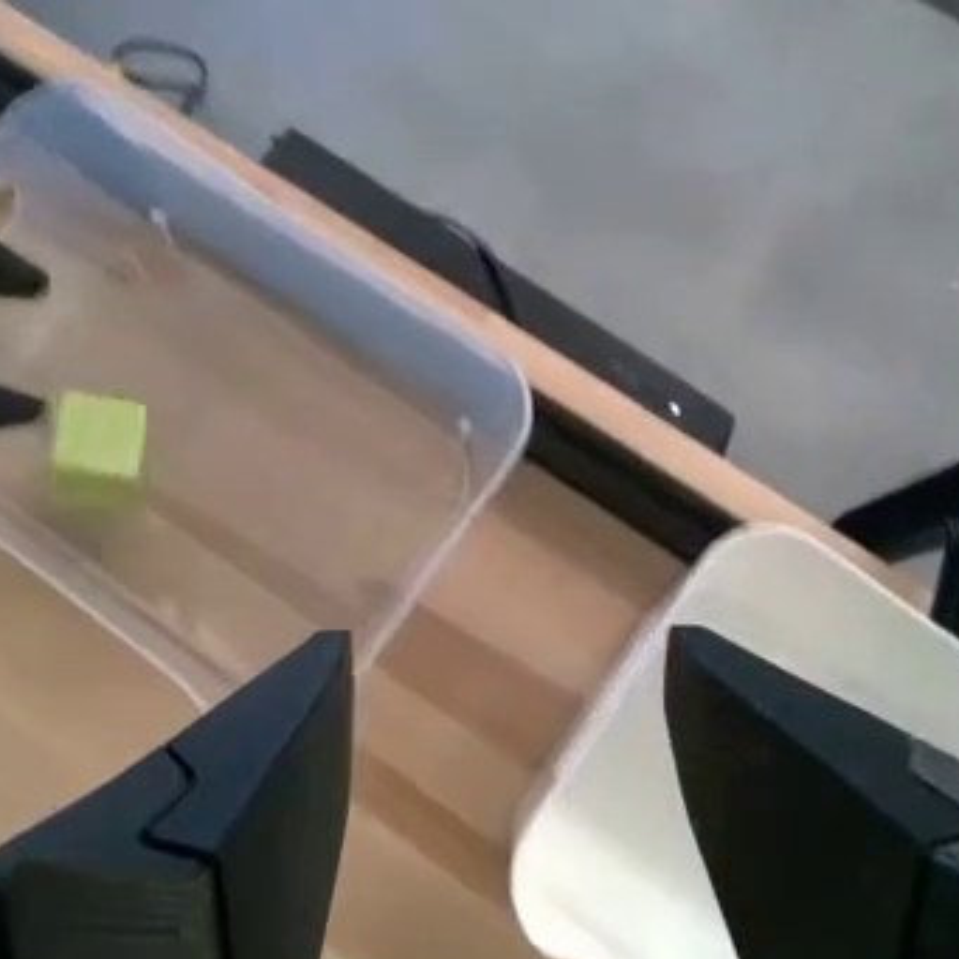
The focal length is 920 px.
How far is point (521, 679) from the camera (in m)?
0.340
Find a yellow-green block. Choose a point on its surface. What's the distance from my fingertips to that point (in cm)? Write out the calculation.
Where the fingertips would meet: pixel (522, 662), depth ≈ 10.9 cm
Yellow-green block: pixel (99, 423), depth ≈ 32.6 cm
Forward = object depth - fingertip depth = 32.6 - 10.9 = 21.7 cm
Right of the fingertips ≈ -13.0 cm
Down from the fingertips ≈ -4.9 cm
Total distance = √(forward² + right² + down²) = √(21.7² + (-13.0)² + (-4.9)²) = 25.8 cm
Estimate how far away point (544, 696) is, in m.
0.339
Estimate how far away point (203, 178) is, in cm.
35.9
